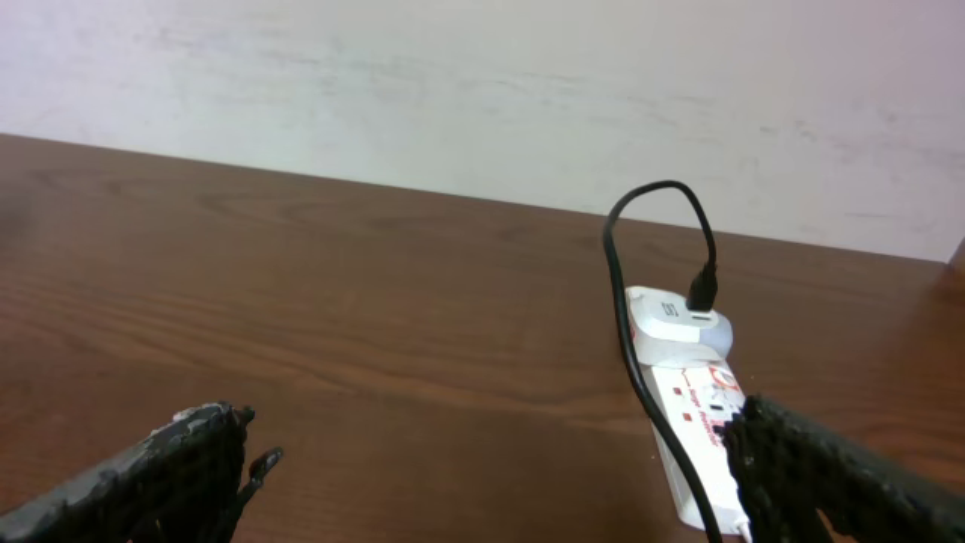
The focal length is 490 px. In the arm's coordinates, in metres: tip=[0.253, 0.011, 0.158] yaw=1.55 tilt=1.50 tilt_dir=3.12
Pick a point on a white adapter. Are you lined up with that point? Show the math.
White adapter: at (682, 338)
Spot straight below the gripper: below the image
Gap right in the image ~ 0.147 m
Gap up in the image ~ 0.204 m
Image right, in the arm's axes = (cos(yaw), sin(yaw)) = (cos(1.55), sin(1.55)) = (0.021, 1.000)
Image up, in the arm's axes = (-sin(yaw), cos(yaw)) = (-1.000, 0.021)
Move = gap right * image right + gap up * image up = 0.147 * (0.021, 1.000) + 0.204 * (-1.000, 0.021) = (-0.201, 0.151) m
Goal = tip + move = (0.253, 0.011) + (-0.201, 0.151) = (0.052, 0.162) m
Distance to move = sqrt((-0.201)**2 + 0.151**2) = 0.251 m
Lined up (within 0.02 m)? 0.251 >= 0.02, so no
